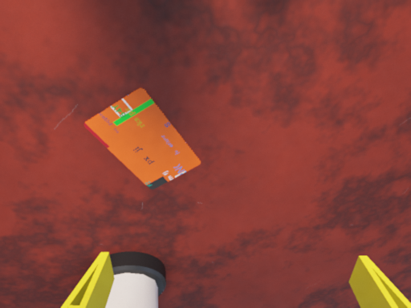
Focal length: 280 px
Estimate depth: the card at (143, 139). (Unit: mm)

223 millimetres

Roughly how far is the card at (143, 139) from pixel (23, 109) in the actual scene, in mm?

84 millimetres

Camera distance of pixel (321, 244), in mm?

361 millimetres

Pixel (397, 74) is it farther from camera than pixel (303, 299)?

no

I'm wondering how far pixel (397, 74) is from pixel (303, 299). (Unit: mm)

379 millimetres

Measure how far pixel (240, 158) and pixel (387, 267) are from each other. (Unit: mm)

352 millimetres

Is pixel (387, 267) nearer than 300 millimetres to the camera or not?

no

